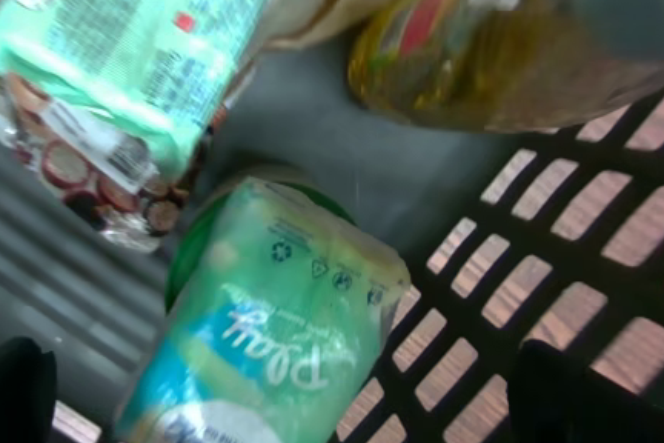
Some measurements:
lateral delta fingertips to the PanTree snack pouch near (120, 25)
4.5 centimetres left.
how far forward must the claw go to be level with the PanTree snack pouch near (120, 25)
9.4 centimetres.
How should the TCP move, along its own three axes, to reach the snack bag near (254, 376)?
0.2 centimetres left, 2.1 centimetres down, 1.8 centimetres forward.
